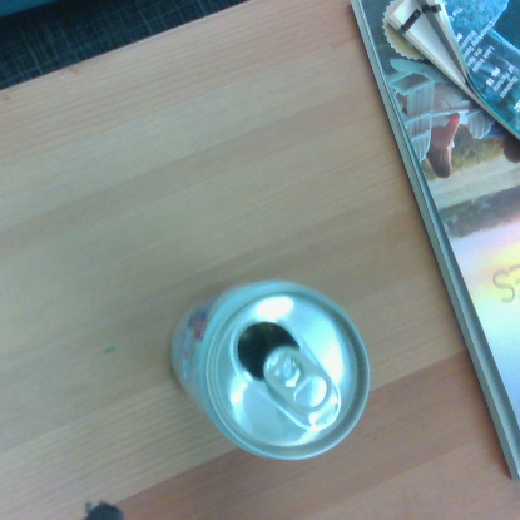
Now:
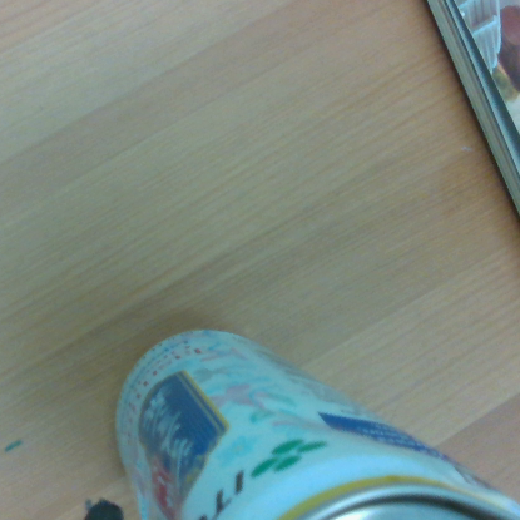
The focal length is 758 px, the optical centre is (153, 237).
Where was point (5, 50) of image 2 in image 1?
[135, 119]
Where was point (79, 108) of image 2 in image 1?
[173, 157]
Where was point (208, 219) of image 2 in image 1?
[241, 231]
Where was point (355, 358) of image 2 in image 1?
hidden
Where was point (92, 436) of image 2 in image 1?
[157, 351]
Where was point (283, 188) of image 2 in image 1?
[289, 219]
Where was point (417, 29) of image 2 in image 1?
[382, 134]
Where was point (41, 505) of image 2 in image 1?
[122, 387]
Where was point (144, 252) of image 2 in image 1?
[201, 246]
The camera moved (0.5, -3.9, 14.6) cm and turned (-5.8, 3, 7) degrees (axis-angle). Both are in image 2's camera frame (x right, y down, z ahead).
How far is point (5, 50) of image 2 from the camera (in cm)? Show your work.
Match in image 1: (135, 119)
Lens distortion: small
Corrected for the turn = (135, 119) rotated by (5.8, -3, -7) degrees = (75, 44)
Shift in x = 75 - 5 = 70 px
Pixels from centre = 75 - 153 = -78 px
Depth = (focal length * move right - pixels from centre * move ahead) / shift = (758 * 0.5 - (-78) * 14.6) / 70 = (379 - (-1138.8)) / 70 = 1517.8 / 70 = 21.7 cm
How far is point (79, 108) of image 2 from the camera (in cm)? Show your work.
Match in image 1: (173, 157)
Lens distortion: small
Corrected for the turn = (173, 157) rotated by (5.8, -3, -7) degrees = (119, 79)
Shift in x = 119 - 79 = 40 px
Pixels from centre = 119 - 153 = -34 px
Depth = (focal length * move right - pixels from centre * move ahead) / shift = (758 * 0.5 - (-34) * 14.6) / 40 = (379 - (-496.4)) / 40 = 875.4 / 40 = 21.9 cm
